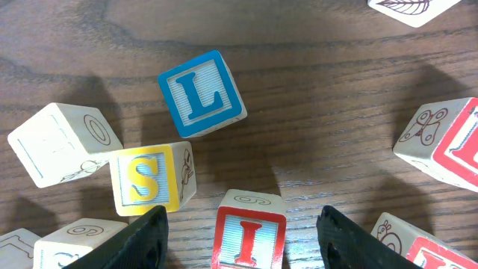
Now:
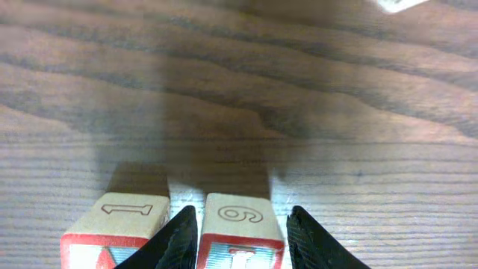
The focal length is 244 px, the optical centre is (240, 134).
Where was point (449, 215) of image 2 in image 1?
out of view
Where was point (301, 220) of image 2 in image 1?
on the gripper
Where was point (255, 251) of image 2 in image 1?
moved
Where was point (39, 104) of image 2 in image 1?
out of view
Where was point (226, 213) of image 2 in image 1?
moved
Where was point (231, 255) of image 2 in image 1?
moved
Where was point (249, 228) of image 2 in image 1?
moved
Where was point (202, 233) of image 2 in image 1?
moved
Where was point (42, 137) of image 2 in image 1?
out of view
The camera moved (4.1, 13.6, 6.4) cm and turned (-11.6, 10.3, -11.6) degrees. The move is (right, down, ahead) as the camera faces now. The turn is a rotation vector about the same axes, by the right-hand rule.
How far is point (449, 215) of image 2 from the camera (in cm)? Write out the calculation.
Match in image 1: out of view, so can't triangulate
Estimated depth ~ 12.2 cm
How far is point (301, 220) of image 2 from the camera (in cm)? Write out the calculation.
Match in image 1: it moves with the camera, so can't triangulate
Estimated depth ~ 8.1 cm
